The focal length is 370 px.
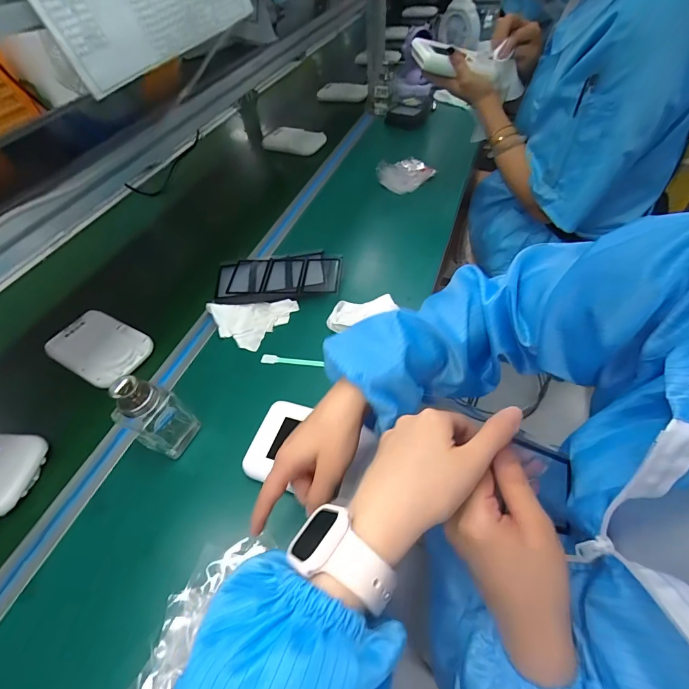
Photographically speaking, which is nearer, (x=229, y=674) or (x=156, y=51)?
(x=229, y=674)

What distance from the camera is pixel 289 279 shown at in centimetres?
60.9

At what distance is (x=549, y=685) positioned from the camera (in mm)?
215

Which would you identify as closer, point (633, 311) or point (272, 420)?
point (633, 311)

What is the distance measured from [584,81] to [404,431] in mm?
587

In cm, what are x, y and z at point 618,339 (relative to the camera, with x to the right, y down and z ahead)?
(20.9, -0.4, 28.0)

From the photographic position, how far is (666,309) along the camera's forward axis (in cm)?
24.6

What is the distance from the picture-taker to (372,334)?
0.337 m

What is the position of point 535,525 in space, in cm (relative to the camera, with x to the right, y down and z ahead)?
(12.1, 11.5, 23.2)

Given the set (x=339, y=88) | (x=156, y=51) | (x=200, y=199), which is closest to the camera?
(x=156, y=51)

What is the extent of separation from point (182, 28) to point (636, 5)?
582 mm

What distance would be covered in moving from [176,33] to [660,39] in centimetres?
61.6

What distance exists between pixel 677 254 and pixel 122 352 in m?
0.622

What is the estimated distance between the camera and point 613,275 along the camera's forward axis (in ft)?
0.933

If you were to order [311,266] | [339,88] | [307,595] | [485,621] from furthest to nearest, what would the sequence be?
1. [339,88]
2. [311,266]
3. [485,621]
4. [307,595]

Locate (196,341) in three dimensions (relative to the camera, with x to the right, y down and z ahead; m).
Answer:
(-0.220, -0.004, 0.547)

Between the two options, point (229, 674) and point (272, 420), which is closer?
point (229, 674)

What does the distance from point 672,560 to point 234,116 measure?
1.396 m

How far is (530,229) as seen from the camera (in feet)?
2.510

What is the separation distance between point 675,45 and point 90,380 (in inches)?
36.43

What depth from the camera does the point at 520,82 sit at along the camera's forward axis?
0.722 m

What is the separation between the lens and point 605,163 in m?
0.537

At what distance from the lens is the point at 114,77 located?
353 millimetres
